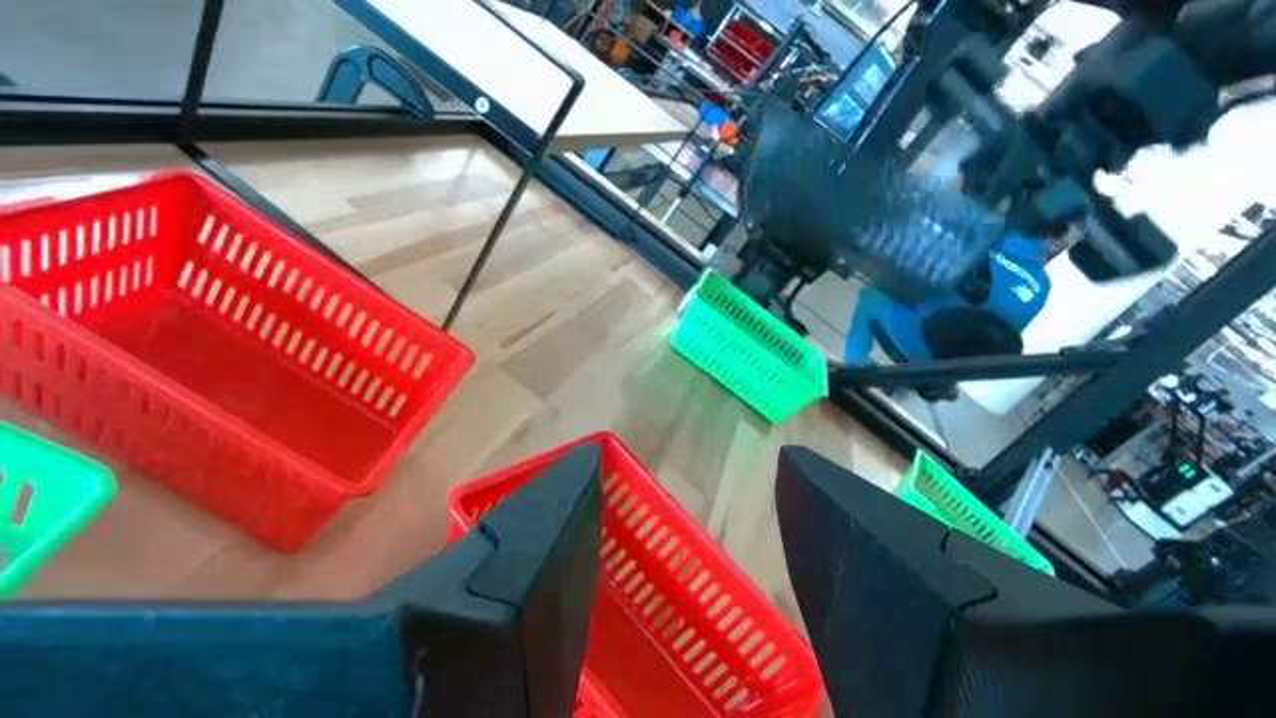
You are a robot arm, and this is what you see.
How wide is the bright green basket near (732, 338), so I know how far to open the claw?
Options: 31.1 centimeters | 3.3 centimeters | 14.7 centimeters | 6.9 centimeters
14.7 centimeters
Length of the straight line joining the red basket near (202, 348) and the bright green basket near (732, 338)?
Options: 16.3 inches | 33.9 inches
16.3 inches
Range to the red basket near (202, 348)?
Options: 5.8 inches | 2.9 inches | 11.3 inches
11.3 inches
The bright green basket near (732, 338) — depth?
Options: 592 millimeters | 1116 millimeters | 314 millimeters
592 millimeters
